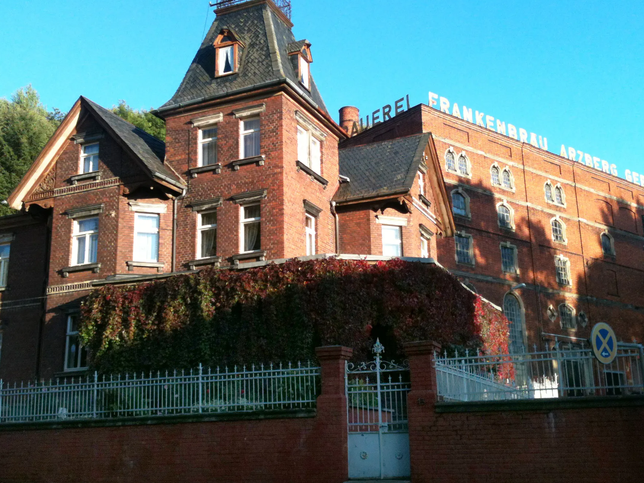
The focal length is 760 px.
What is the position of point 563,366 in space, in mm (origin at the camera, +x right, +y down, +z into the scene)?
(4068, 2115, 12847)

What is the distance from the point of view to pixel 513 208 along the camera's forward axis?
46603 mm

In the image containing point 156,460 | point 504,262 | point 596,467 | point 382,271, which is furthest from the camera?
point 504,262

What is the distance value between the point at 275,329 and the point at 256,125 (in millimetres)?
7796

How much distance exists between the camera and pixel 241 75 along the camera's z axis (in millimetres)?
26285

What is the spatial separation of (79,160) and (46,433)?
1212 cm

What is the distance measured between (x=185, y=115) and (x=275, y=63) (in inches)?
142

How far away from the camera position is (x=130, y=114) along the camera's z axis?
55637 millimetres

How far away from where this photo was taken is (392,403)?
46.8ft

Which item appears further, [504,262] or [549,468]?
[504,262]

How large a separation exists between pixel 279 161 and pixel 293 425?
1160 cm

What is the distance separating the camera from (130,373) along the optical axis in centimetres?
2170

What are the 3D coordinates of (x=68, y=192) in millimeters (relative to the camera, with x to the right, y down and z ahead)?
(-8628, -1685, 26092)

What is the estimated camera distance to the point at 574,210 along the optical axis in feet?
167

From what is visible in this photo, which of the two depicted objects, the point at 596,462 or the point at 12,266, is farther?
the point at 12,266

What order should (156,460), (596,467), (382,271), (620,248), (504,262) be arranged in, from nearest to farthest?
(596,467) → (156,460) → (382,271) → (504,262) → (620,248)

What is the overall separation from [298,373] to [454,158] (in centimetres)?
3130

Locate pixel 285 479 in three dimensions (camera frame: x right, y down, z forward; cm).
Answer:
(-68, 442, 1414)

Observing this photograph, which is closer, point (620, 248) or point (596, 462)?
point (596, 462)

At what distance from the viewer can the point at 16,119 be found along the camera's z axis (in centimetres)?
4957

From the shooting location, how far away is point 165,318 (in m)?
21.8

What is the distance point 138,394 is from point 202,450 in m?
2.16

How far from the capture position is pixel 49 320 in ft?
82.4
